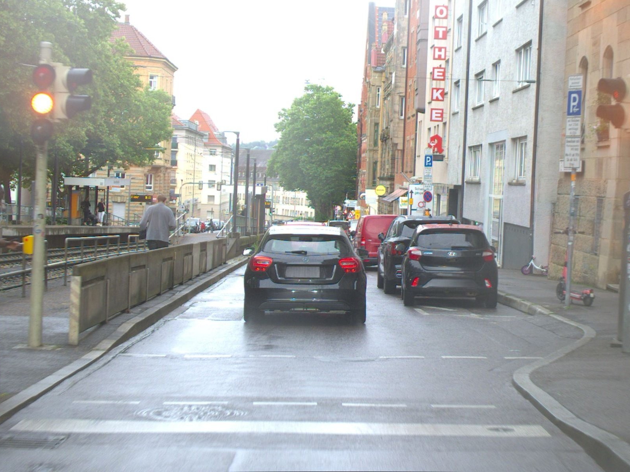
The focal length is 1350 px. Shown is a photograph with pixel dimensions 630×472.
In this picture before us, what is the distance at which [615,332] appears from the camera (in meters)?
16.7

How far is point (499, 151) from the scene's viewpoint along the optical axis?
47.2 m

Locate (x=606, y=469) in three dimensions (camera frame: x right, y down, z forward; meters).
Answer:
(1.66, 1.32, 7.63)

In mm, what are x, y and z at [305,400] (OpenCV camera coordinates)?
(-70, 1233, 10183)

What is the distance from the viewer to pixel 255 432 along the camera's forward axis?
8.79 m

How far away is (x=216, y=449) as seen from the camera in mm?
8081

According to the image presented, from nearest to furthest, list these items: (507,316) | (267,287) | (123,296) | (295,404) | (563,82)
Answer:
(295,404) → (123,296) → (267,287) → (507,316) → (563,82)

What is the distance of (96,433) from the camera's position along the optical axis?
8562 millimetres

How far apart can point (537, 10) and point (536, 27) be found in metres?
0.58

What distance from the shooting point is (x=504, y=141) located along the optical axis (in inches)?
1835

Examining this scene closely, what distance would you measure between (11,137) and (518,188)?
39487 millimetres

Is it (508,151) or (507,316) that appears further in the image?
(508,151)

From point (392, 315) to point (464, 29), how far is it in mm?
38845

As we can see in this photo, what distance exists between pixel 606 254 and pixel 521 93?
1452cm

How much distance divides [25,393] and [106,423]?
131cm

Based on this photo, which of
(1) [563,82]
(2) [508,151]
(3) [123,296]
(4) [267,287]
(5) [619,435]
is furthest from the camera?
(2) [508,151]

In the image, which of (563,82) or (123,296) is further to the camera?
(563,82)

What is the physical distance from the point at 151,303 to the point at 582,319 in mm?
6132

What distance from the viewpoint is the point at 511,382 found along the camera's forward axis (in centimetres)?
1165

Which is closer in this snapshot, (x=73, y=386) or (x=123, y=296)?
(x=73, y=386)

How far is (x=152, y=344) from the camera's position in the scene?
49.4 ft

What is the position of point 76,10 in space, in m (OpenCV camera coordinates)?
(-10.60, -9.94, 60.03)

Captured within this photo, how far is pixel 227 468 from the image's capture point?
7.58 m
